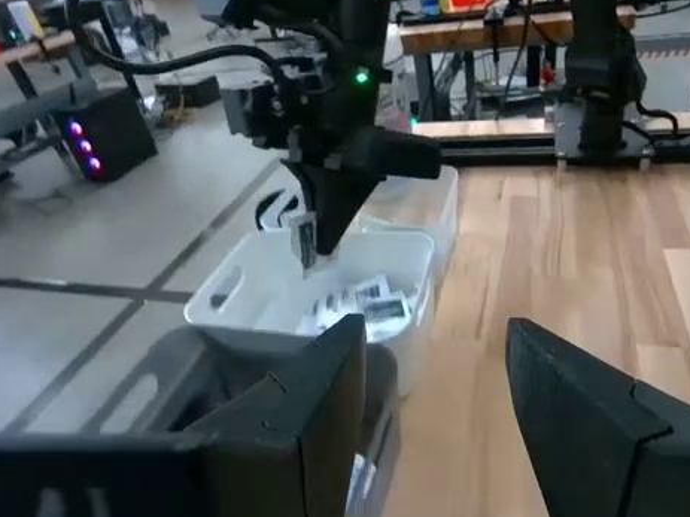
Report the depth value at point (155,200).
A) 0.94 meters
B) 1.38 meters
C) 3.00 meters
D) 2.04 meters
C

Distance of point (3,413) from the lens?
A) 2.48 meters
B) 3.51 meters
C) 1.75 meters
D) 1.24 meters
C

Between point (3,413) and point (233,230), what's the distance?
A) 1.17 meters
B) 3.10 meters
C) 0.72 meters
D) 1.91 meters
A

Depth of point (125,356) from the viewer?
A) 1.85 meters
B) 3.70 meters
A

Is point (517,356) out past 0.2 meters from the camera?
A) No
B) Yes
A

